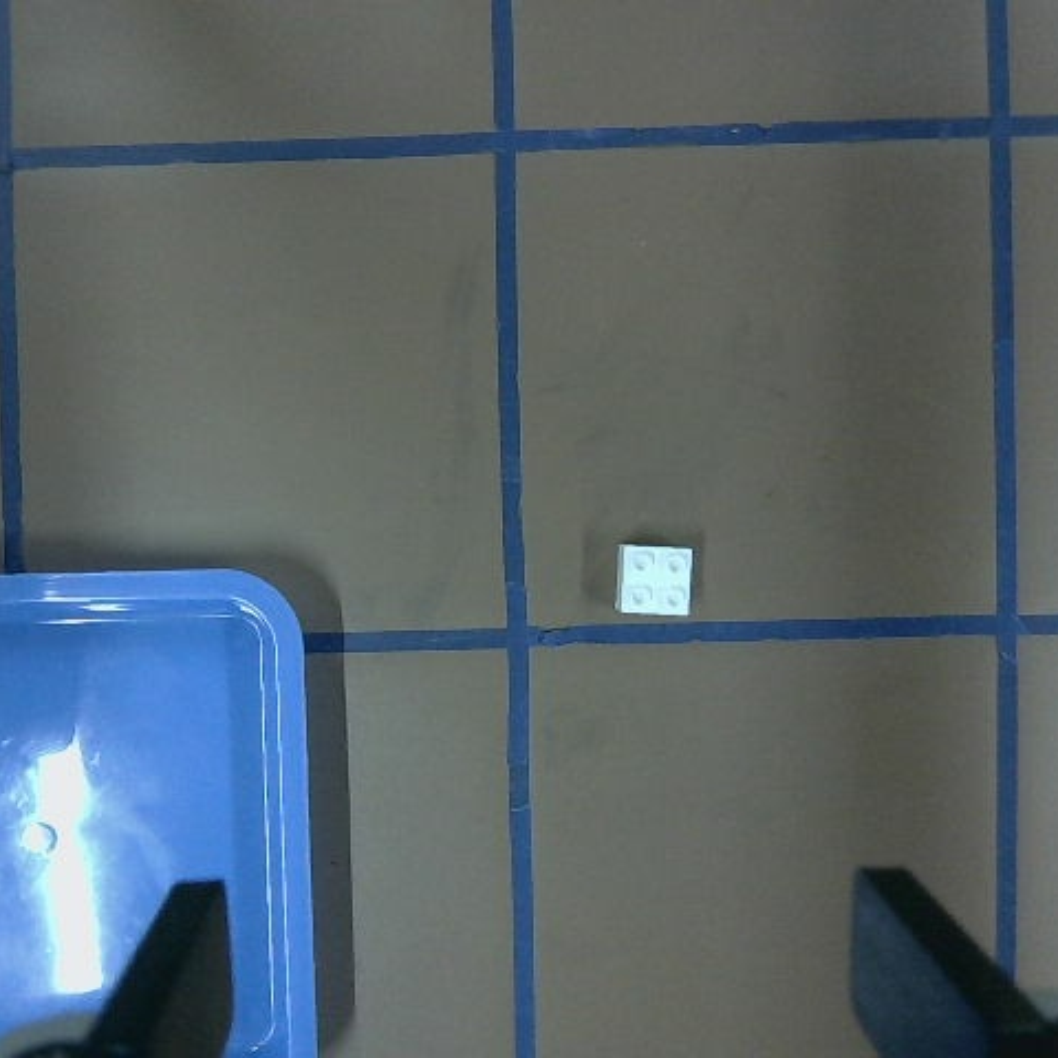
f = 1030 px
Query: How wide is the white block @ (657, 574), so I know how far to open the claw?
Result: ~3.4cm.
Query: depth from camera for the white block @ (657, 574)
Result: ~47.8cm.
